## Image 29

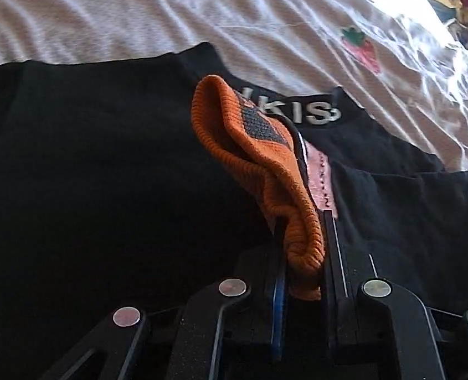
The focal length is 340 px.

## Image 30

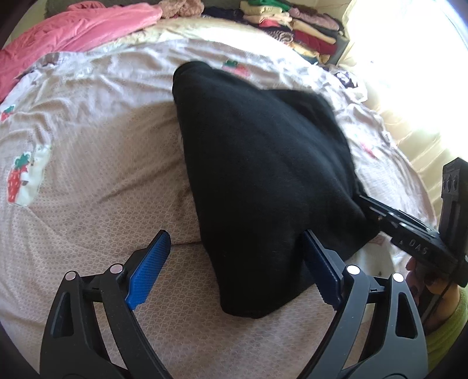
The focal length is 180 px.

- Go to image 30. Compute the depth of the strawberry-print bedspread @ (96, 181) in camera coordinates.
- 12.9 cm
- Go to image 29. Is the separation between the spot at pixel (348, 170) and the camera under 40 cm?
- yes
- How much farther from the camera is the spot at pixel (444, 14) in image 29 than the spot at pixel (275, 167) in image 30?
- 119.8 cm
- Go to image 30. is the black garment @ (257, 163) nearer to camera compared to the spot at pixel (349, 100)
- yes
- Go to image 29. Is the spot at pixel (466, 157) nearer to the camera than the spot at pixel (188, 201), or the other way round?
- the spot at pixel (188, 201)
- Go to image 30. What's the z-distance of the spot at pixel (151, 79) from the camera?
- 22.1 cm
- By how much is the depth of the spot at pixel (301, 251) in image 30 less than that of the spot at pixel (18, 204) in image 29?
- 3.0 cm
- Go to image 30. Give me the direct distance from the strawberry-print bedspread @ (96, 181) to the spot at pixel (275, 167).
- 15.2 cm
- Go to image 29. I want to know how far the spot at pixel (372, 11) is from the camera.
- 43.9 cm
